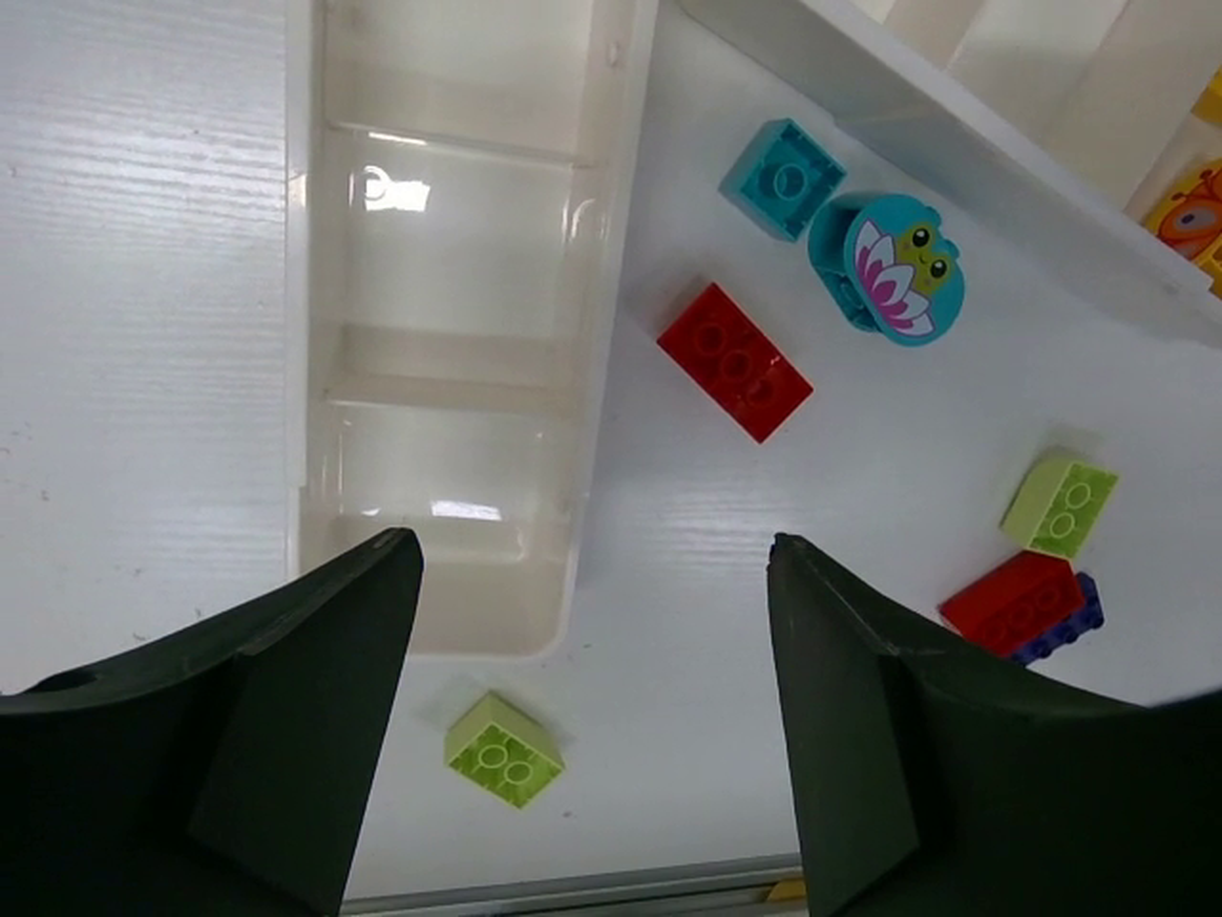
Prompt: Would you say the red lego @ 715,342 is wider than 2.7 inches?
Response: no

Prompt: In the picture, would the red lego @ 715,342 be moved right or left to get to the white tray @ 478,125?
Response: left

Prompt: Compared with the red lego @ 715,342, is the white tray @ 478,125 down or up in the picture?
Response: up

